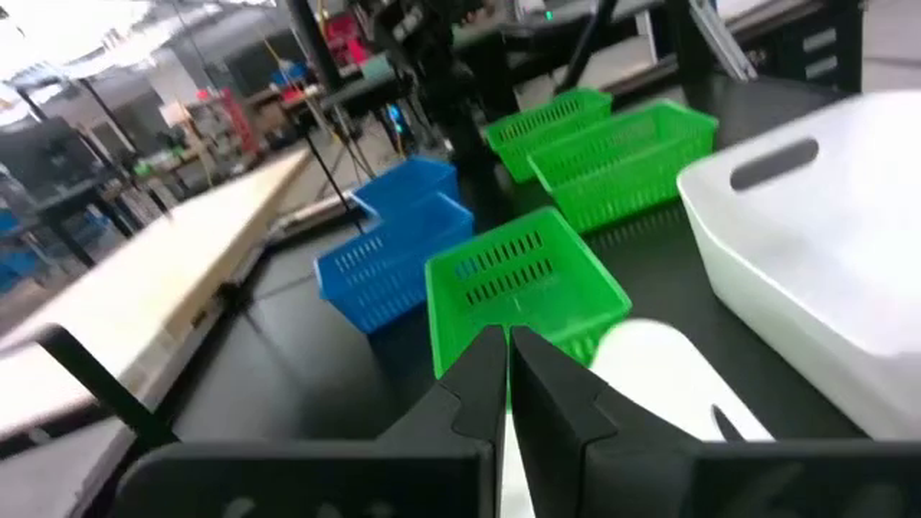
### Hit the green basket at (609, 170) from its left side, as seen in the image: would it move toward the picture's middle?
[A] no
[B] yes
A

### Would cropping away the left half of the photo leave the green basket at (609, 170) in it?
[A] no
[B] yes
B

